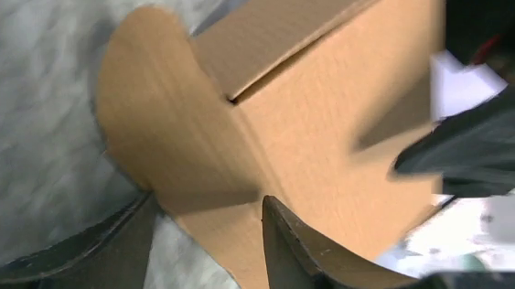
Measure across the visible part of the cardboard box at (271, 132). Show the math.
True size: about 13.7 cm
Edge pixels: (135, 180), (428, 78)
Apparent size = sqrt((428 - 135)^2 + (180 - 78)^2) = 310 px
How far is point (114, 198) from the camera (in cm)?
13.9
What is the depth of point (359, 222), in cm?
20.2
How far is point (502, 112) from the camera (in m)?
0.126
